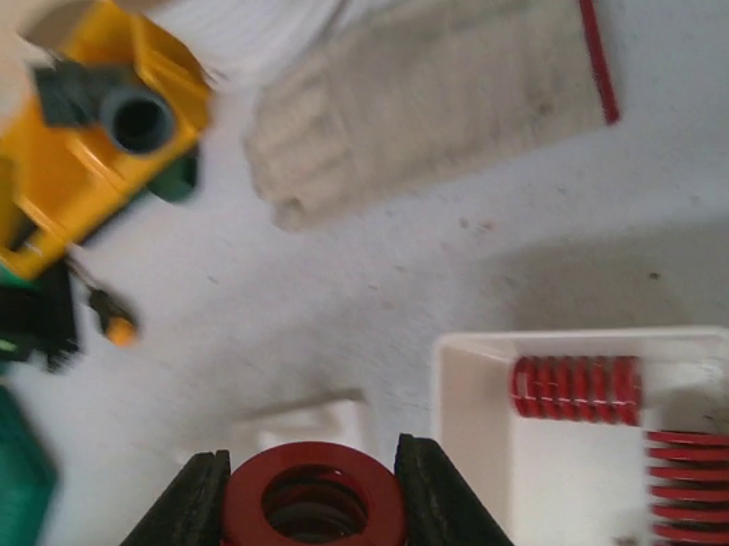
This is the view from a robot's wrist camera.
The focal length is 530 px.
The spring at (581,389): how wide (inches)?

1.1 in

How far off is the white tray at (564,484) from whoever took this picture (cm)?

25.5 cm

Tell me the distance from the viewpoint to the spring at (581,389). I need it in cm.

22.9 cm

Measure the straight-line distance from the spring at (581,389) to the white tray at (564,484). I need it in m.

0.057 m

